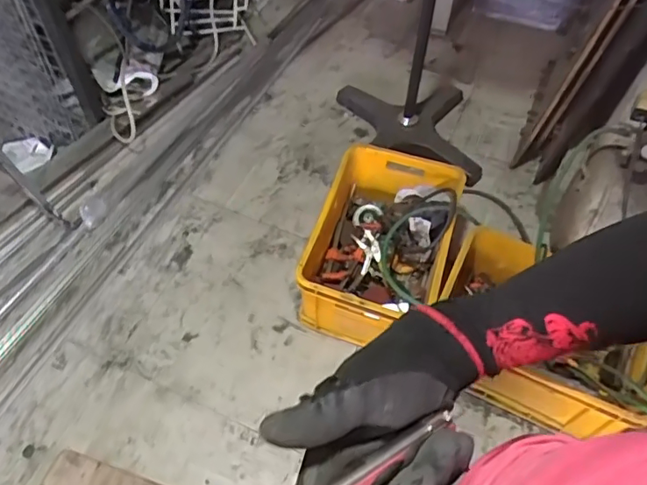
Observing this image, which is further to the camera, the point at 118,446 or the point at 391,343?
the point at 118,446

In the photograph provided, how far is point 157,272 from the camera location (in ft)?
5.597

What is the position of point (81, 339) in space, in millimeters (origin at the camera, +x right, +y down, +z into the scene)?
(-718, 287, 1600)

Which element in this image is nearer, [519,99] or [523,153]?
[523,153]

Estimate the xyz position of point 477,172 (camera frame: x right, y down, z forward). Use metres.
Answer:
(0.569, -0.261, 1.998)

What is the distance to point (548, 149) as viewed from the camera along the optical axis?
1970 mm

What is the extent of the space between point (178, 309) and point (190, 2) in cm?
137.1

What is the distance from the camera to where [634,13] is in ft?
4.533

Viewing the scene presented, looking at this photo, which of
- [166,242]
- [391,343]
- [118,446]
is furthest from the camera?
[166,242]

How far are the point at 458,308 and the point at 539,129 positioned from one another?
5.402ft

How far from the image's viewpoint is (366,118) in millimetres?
2109

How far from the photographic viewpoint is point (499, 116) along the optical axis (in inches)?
92.54

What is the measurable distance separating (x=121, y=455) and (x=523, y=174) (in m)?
1.602

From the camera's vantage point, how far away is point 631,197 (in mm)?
1340

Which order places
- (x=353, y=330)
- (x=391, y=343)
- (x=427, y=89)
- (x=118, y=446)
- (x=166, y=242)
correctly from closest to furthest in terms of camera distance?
(x=391, y=343) → (x=118, y=446) → (x=353, y=330) → (x=166, y=242) → (x=427, y=89)

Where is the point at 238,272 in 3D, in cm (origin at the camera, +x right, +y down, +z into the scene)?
(-27.7, 9.8, 174.8)

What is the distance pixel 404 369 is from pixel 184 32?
93.51 inches

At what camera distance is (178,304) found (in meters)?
1.645

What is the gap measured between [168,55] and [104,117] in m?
0.475

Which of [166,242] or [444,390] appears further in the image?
[166,242]

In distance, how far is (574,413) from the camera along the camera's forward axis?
1.341m

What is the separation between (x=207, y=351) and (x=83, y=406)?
0.357 m

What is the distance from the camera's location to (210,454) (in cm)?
139.1
